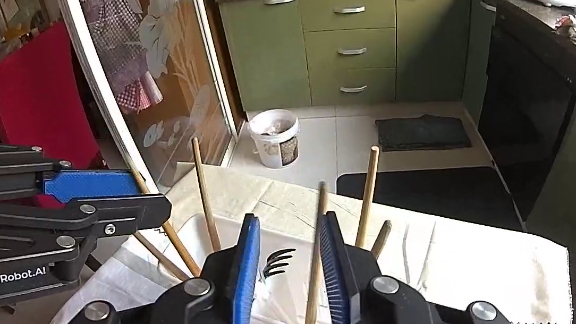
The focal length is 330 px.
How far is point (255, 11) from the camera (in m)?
1.520
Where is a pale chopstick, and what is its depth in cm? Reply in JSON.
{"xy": [369, 199], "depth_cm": 17.9}
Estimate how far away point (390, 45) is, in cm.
155.0
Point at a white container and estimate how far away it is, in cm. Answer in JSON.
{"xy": [277, 134], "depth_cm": 165.4}
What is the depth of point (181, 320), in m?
0.064
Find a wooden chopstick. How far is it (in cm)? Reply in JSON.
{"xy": [209, 223], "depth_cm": 22.9}
